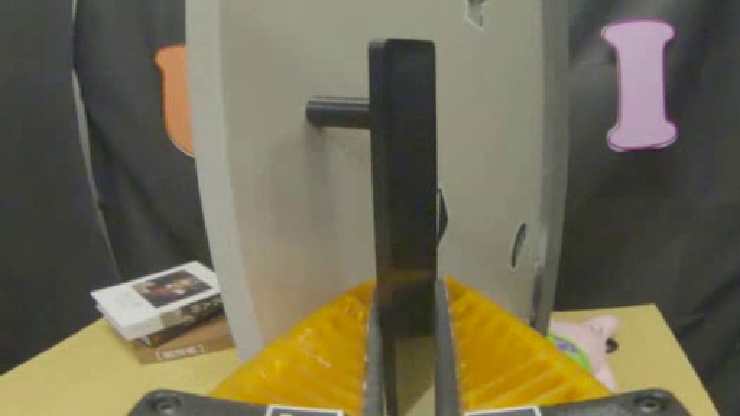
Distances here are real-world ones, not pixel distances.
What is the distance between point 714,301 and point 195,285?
630mm

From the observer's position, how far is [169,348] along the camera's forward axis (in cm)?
34.7

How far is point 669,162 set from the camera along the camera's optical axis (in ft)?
1.642

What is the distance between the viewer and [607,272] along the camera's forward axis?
568 mm

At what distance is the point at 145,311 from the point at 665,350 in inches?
15.87

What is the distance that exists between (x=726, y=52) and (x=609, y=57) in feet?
0.514

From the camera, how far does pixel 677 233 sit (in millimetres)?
519

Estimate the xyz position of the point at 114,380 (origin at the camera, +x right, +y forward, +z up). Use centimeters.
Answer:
(-20.2, 31.9, -17.1)

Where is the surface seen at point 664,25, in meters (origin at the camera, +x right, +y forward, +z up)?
(0.354, 0.446, 0.234)

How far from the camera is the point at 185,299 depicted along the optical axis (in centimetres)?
36.2

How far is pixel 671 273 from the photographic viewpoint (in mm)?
531

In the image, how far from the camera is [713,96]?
45.0 cm

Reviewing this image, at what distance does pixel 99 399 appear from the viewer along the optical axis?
291 mm

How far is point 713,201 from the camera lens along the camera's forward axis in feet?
1.611

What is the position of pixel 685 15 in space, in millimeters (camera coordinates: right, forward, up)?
(381, 430, 246)
